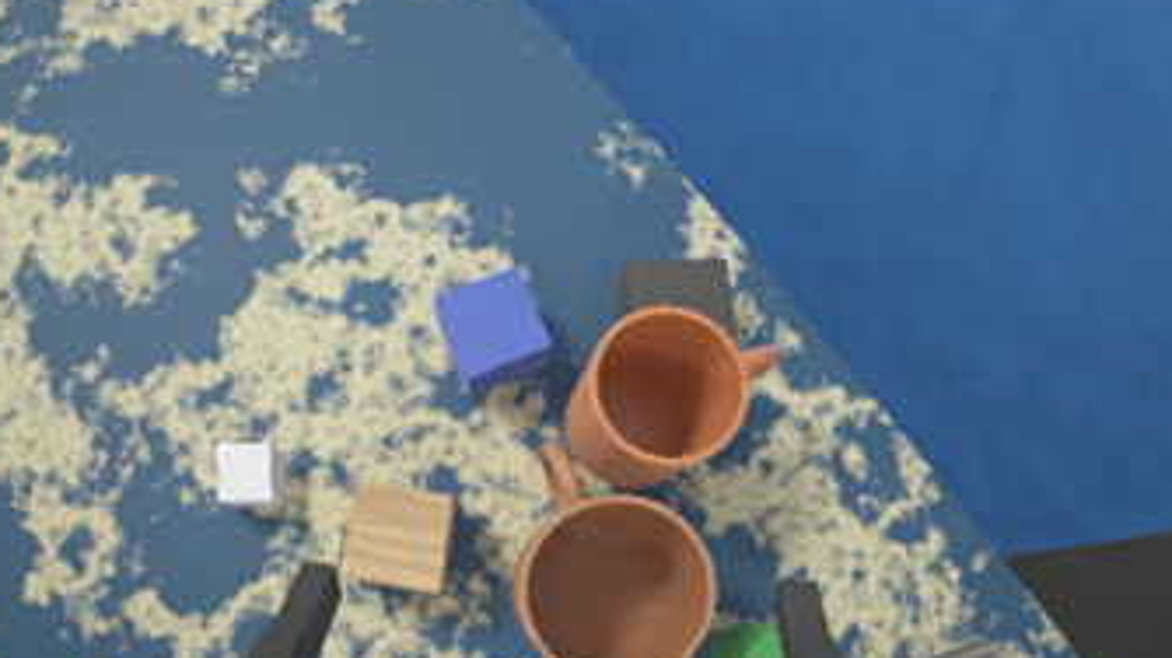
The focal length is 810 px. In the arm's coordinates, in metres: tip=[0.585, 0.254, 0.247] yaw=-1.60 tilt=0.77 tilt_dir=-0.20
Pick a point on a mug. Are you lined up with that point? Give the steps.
Mug: pixel (610, 582)
Going straight down, the gripper lands at: (503, 577)
Offset right in the picture ~ 0.059 m
Offset up in the picture ~ 0.000 m
Picture right, in the arm's axes = (cos(yaw), sin(yaw)) = (cos(-1.60), sin(-1.60)) = (-0.029, -1.000)
Picture up, in the arm's axes = (-sin(yaw), cos(yaw)) = (1.000, -0.029)
Move = offset right * picture right + offset up * picture up = 0.059 * (-0.029, -1.000) + 0.000 * (1.000, -0.029) = (-0.002, -0.059) m
New position = tip + move = (0.585, 0.254) + (-0.002, -0.059) = (0.583, 0.195) m
Length of the move = sqrt((-0.002)**2 + (-0.059)**2) = 0.059 m
Lined up (within 0.02 m)? 0.059 >= 0.02, so no
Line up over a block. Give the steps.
Block: pixel (400, 537)
Going straight down, the gripper lands at: (503, 577)
Offset right in the picture ~ -0.054 m
Offset up in the picture ~ 0.017 m
Picture right, in the arm's axes = (cos(yaw), sin(yaw)) = (cos(-1.60), sin(-1.60)) = (-0.029, -1.000)
Picture up, in the arm's axes = (-sin(yaw), cos(yaw)) = (1.000, -0.029)
Move = offset right * picture right + offset up * picture up = -0.054 * (-0.029, -1.000) + 0.017 * (1.000, -0.029) = (0.019, 0.054) m
New position = tip + move = (0.585, 0.254) + (0.019, 0.054) = (0.604, 0.308) m
Length of the move = sqrt(0.019**2 + 0.054**2) = 0.057 m
Lined up before the move (within 0.02 m)? 0.057 >= 0.02, so no
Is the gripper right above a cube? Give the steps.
Cube: pixel (491, 330)
Going straight down, the gripper lands at: (503, 577)
Offset right in the picture ~ -0.014 m
Offset up in the picture ~ 0.130 m
Picture right, in the arm's axes = (cos(yaw), sin(yaw)) = (cos(-1.60), sin(-1.60)) = (-0.029, -1.000)
Picture up, in the arm's axes = (-sin(yaw), cos(yaw)) = (1.000, -0.029)
Move = offset right * picture right + offset up * picture up = -0.014 * (-0.029, -1.000) + 0.130 * (1.000, -0.029) = (0.130, 0.010) m
New position = tip + move = (0.585, 0.254) + (0.130, 0.010) = (0.715, 0.264) m
Length of the move = sqrt(0.130**2 + 0.010**2) = 0.130 m
Lined up (within 0.02 m)? 0.130 >= 0.02, so no
